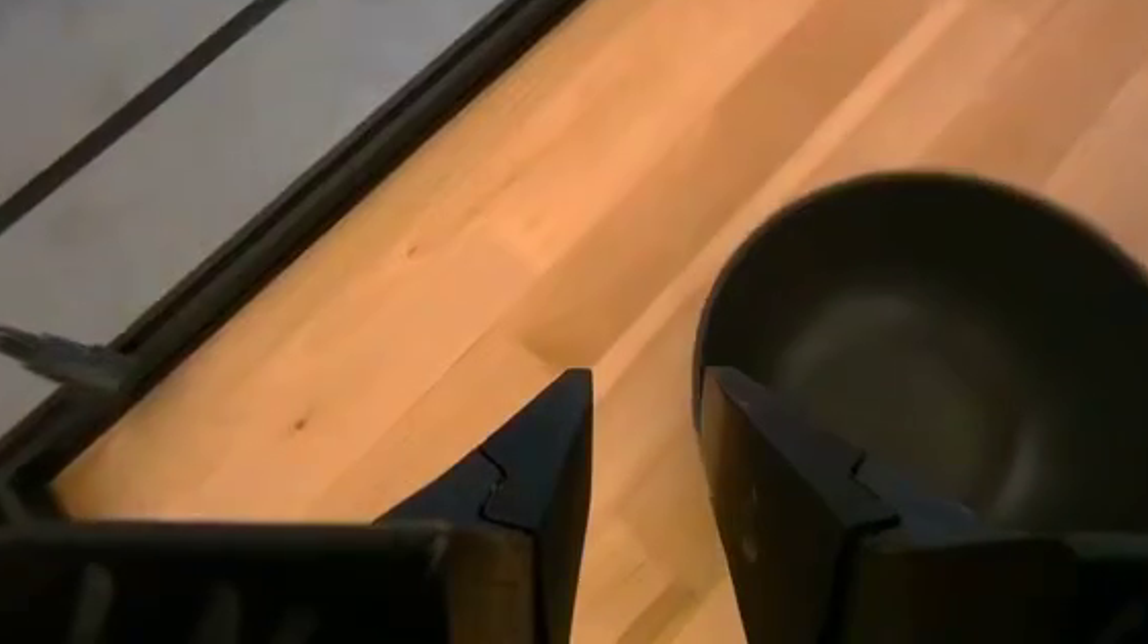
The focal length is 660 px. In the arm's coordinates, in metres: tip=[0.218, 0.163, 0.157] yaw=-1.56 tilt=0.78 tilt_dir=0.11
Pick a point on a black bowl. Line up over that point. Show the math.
Black bowl: pixel (950, 326)
Spot straight below the gripper: (662, 509)
Offset right in the image ≈ 0.119 m
Offset up in the image ≈ 0.066 m
Image right, in the arm's axes = (cos(yaw), sin(yaw)) = (cos(-1.56), sin(-1.56)) = (0.011, -1.000)
Image up, in the arm's axes = (-sin(yaw), cos(yaw)) = (1.000, 0.011)
Move = offset right · image right + offset up · image up = 0.119 · (0.011, -1.000) + 0.066 · (1.000, 0.011) = (0.067, -0.118) m
Goal = tip + move = (0.218, 0.163) + (0.067, -0.118) = (0.285, 0.045) m
Distance to move = √(0.067² + (-0.118)²) = 0.136 m
Already lined up (within 0.02 m)? 0.136 ≥ 0.02, so no
